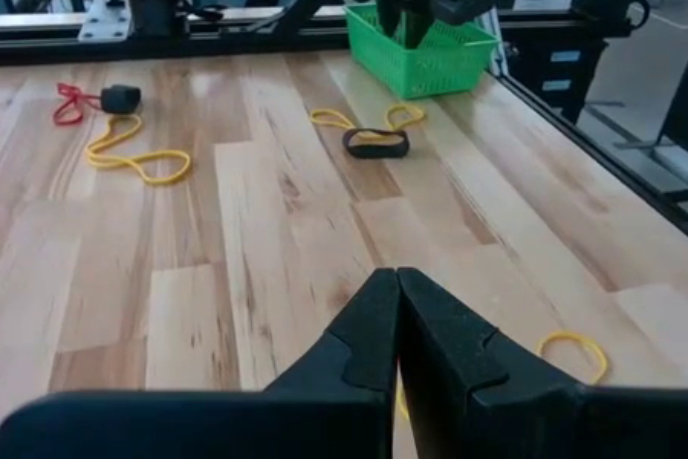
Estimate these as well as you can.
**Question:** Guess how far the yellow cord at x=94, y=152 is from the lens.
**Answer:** approximately 394 millimeters

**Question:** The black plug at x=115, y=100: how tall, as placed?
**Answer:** approximately 20 millimeters

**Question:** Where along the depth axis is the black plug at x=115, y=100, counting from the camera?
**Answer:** approximately 436 millimeters

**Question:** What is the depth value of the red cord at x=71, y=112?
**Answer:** approximately 446 millimeters

